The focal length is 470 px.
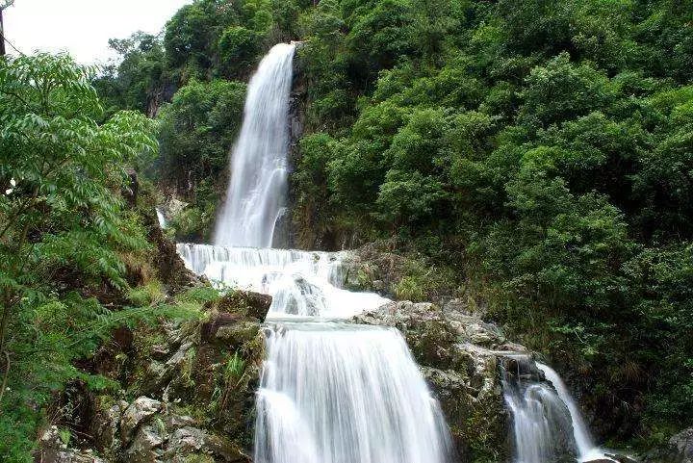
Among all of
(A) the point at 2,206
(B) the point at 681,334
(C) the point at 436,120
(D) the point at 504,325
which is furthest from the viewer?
(C) the point at 436,120

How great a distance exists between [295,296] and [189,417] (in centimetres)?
588

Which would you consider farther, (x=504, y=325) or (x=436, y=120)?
(x=436, y=120)

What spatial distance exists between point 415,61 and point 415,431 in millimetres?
15568

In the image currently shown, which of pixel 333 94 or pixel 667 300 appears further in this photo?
pixel 333 94

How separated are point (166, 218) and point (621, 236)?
22.9 meters

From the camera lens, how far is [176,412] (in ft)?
20.5

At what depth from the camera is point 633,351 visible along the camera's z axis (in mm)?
9938

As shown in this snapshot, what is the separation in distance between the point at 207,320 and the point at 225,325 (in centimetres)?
29

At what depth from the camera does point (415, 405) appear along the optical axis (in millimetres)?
7793

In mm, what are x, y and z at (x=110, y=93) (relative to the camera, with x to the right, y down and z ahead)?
(-18654, -10865, 36719)

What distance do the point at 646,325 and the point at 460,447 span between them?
5067mm

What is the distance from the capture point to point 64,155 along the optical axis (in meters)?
3.40

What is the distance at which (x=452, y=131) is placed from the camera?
1378 cm

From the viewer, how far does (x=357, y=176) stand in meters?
16.4

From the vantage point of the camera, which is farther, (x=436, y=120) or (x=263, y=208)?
(x=263, y=208)

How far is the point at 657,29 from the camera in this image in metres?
14.8

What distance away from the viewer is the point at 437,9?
18984 mm

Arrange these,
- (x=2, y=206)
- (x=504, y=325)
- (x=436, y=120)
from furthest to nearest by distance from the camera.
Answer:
(x=436, y=120) → (x=504, y=325) → (x=2, y=206)

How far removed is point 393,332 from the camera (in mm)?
8602

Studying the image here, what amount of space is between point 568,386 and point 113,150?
10.2 meters

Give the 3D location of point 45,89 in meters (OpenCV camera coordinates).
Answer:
(-2.20, -1.04, 3.40)

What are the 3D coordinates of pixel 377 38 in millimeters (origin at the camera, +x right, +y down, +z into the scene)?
(1362, -8381, 20250)
